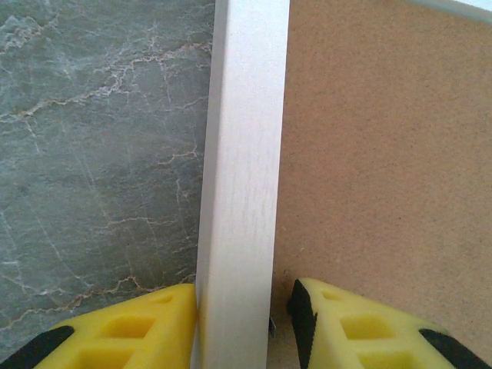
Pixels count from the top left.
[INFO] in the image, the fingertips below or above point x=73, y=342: above
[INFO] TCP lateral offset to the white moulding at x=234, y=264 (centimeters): left: 0.3
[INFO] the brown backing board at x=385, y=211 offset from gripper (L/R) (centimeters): right: 5.3
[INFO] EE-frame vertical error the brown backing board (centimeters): up: 1.3
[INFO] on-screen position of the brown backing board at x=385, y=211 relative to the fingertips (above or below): above
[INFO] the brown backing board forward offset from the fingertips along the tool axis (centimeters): 3.1
